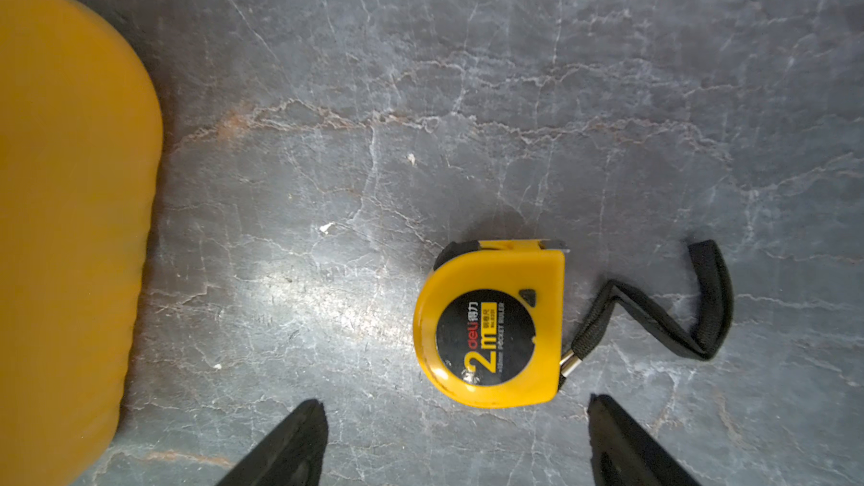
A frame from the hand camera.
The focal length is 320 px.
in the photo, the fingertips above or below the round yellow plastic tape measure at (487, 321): below
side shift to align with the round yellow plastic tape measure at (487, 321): right 1 centimeter
